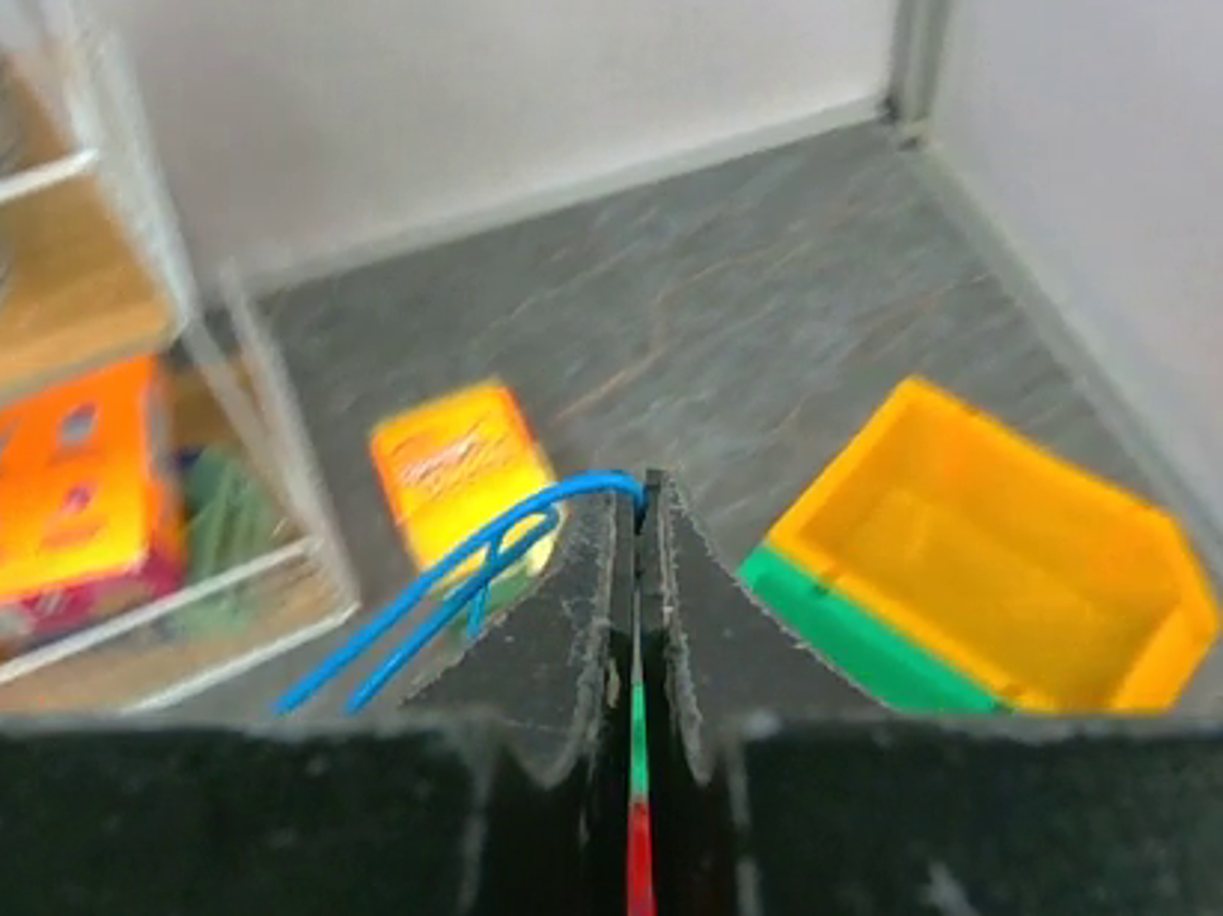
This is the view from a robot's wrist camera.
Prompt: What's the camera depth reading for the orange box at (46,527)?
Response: 50.2 centimetres

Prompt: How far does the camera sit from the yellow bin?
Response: 58.2 centimetres

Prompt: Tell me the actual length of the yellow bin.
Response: 18.2 centimetres

